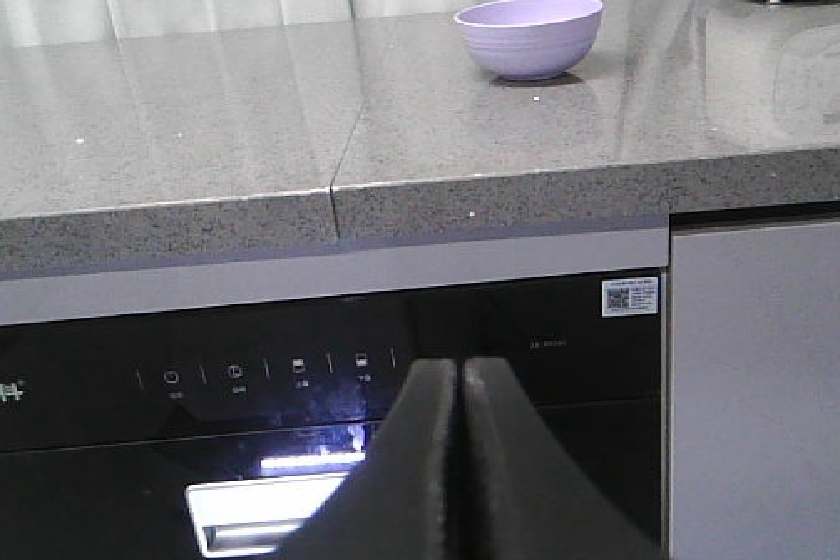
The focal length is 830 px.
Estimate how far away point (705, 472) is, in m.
0.661
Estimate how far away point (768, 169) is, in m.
0.540
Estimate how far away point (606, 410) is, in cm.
64.0
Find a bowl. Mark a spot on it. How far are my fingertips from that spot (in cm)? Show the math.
Where the fingertips would meet: pixel (461, 422), depth ≈ 12.0 cm
Bowl: pixel (527, 35), depth ≈ 69.3 cm
Forward = object depth - fingertip depth = 69.3 - 12.0 = 57.3 cm
Right of the fingertips ≈ 5.5 cm
Down from the fingertips ≈ -17.8 cm
Distance = √(forward² + right² + down²) = √(57.3² + 5.5² + (-17.8)²) = 60.3 cm
